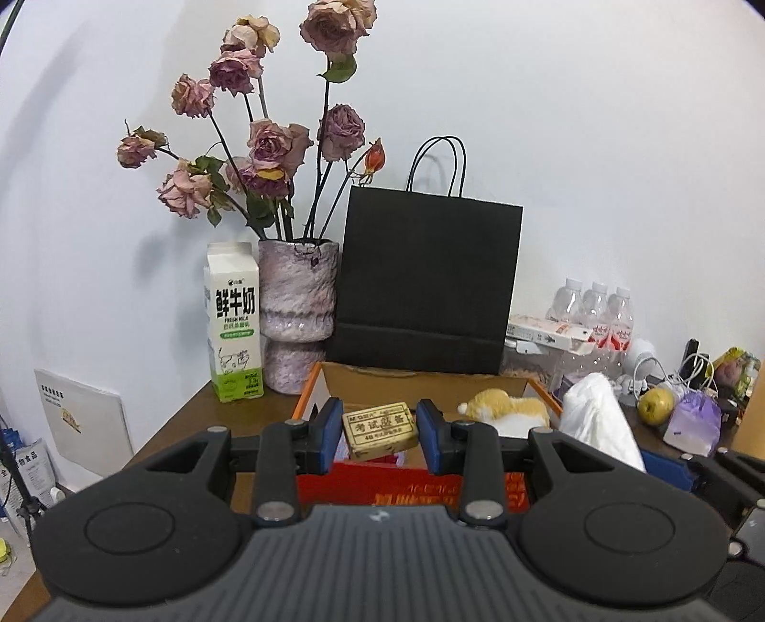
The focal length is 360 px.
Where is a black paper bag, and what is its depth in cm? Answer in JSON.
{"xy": [426, 277], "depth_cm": 50.8}
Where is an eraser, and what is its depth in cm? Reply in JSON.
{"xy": [381, 430], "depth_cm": 13.8}
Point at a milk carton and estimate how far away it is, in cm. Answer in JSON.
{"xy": [232, 268], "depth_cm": 47.1}
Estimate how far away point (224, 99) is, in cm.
54.4
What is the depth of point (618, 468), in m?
0.067
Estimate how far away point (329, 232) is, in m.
0.615
